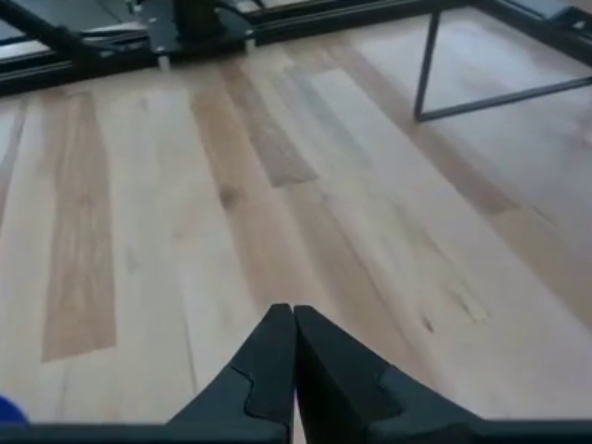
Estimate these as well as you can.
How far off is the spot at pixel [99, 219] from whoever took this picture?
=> 37.0 centimetres.
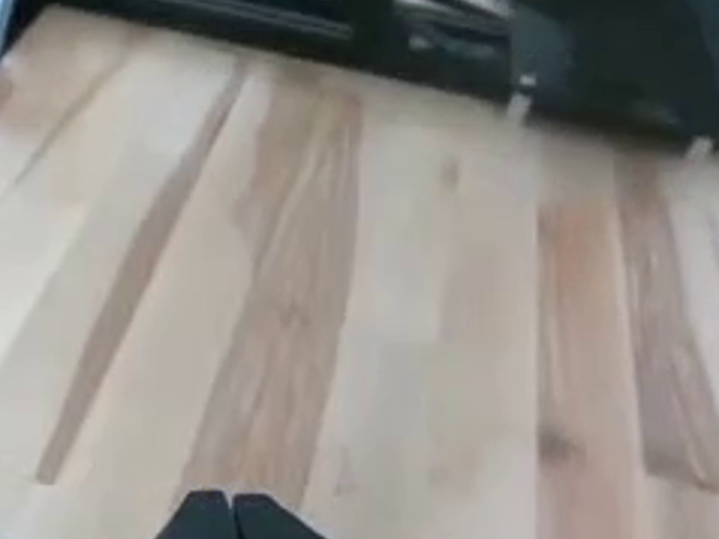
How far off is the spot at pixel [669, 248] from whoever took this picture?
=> 56.6 centimetres.
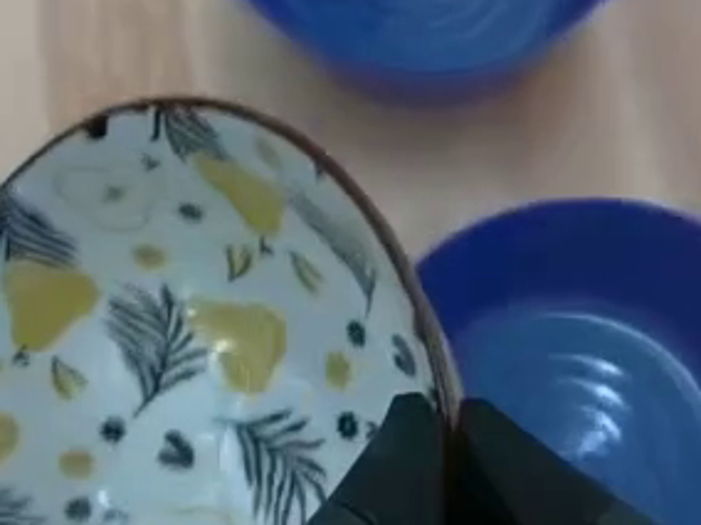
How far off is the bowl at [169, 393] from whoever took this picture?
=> 14.7 centimetres.
